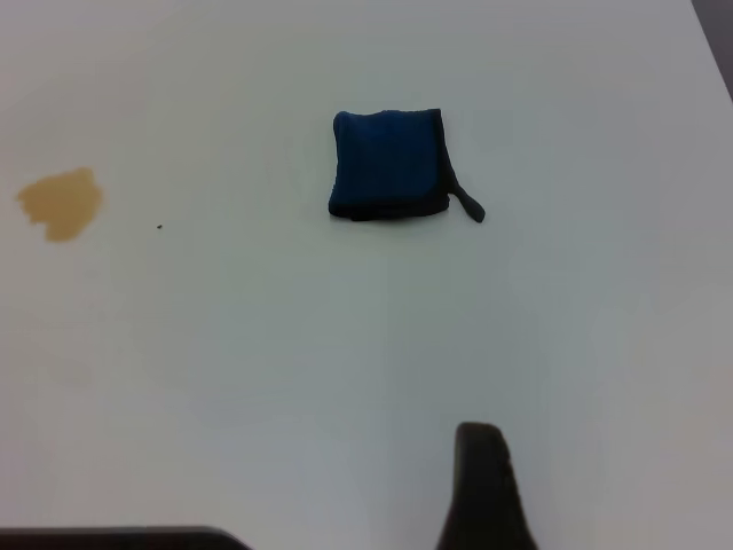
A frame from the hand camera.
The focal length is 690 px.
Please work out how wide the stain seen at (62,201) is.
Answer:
roughly 0.061m
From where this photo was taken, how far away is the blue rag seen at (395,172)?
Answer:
roughly 0.594m
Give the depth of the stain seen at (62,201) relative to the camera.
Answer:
roughly 0.605m
